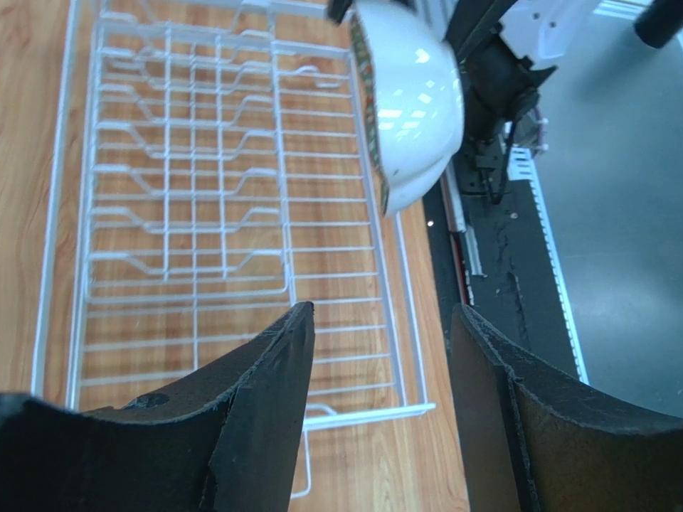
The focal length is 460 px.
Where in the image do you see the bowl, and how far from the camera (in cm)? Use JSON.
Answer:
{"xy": [410, 102], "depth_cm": 18.1}

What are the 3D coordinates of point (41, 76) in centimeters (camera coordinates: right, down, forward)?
(-30.6, -18.4, 50.2)

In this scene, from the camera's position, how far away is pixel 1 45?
0.506m

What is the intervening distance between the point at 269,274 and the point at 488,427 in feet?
1.292

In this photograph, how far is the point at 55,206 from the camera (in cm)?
45.3

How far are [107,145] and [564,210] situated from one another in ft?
1.750

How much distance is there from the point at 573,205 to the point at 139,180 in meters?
0.514

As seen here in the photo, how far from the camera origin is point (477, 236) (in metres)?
0.537

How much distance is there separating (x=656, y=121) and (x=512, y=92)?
376 mm

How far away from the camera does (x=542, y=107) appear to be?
0.635 meters

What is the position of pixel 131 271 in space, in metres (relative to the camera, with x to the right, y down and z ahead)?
(-0.194, 0.014, 0.450)

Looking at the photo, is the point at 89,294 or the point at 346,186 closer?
the point at 89,294

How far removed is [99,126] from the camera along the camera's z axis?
480 millimetres

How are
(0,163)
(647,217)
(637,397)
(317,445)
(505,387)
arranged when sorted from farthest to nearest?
(647,217) > (637,397) > (0,163) > (317,445) > (505,387)

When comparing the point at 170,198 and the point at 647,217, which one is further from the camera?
the point at 647,217

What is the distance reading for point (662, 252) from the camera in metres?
0.587

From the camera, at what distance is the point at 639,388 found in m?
0.507

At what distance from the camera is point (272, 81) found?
0.533m

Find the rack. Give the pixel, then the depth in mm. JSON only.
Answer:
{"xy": [191, 213], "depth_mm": 480}
